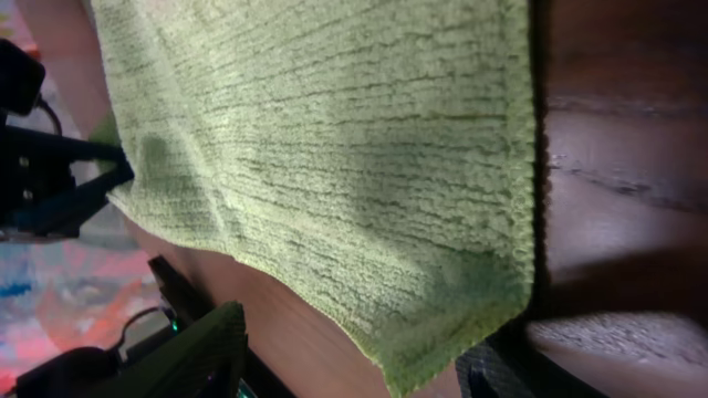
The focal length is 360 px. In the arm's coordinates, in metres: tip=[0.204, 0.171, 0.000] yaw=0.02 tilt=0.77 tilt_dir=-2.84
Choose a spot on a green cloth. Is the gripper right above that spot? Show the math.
Green cloth: pixel (325, 116)
Where the gripper would land: (400, 282)
Gap right in the picture ≈ -0.035 m
Gap up in the picture ≈ 0.042 m
Picture right, in the arm's axes = (cos(yaw), sin(yaw)) = (cos(0.02), sin(0.02)) = (1.000, 0.020)
Picture up, in the arm's axes = (-sin(yaw), cos(yaw)) = (-0.020, 1.000)
Move = gap right × picture right + gap up × picture up = -0.035 × (1.000, 0.020) + 0.042 × (-0.020, 1.000) = (-0.036, 0.041) m
Goal = tip + move = (0.204, 0.171) + (-0.036, 0.041) = (0.168, 0.212) m
Length of the move = √((-0.036)² + 0.041²) = 0.055 m
Lined up (within 0.02 m)? 0.055 ≥ 0.02, so no
